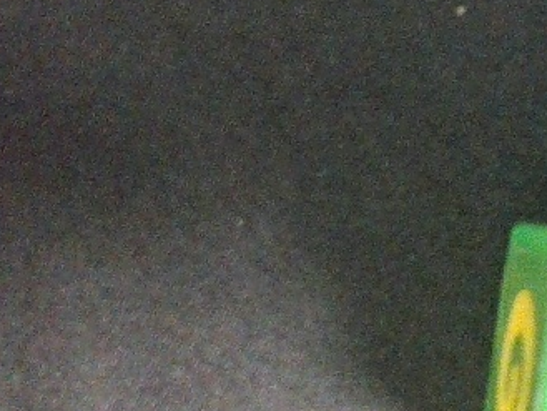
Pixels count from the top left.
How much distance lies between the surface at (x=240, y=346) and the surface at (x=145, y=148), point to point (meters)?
0.029 m
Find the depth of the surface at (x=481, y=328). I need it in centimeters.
12.9 cm
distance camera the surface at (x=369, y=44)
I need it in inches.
5.1 in
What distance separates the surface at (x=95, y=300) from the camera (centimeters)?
13.4 cm
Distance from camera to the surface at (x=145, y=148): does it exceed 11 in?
No
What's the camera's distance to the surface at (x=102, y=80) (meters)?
0.134 m
